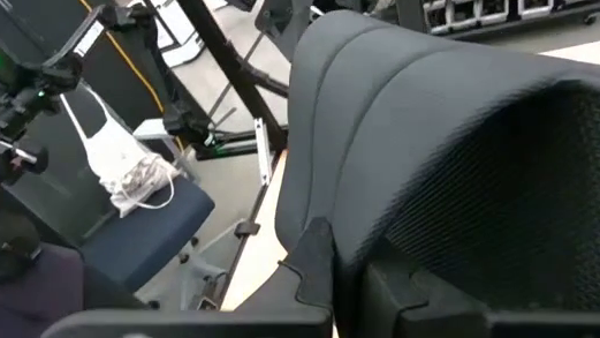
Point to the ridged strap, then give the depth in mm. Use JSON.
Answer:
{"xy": [392, 110], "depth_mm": 88}

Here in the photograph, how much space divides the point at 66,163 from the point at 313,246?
1912 mm

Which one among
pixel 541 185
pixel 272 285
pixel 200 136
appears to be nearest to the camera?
pixel 272 285

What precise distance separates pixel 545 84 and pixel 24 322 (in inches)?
37.34

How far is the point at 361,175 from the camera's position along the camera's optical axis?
88 mm

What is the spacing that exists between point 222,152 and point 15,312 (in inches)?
22.55

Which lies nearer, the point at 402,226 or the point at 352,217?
the point at 352,217

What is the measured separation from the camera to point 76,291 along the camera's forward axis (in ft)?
2.730

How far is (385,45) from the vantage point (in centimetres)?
10.7

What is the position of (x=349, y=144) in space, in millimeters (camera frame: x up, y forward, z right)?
(6, 99, 13)

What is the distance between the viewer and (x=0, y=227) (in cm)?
73.6

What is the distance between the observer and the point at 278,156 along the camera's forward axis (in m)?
0.932

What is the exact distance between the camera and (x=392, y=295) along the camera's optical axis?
0.203 ft

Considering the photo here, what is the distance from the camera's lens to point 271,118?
0.844 metres

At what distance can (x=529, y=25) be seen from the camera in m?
2.053

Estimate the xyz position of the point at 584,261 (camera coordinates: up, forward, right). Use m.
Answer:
(-0.027, 0.110, 0.085)

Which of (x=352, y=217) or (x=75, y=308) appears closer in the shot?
(x=352, y=217)

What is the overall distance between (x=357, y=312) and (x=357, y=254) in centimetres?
1.4
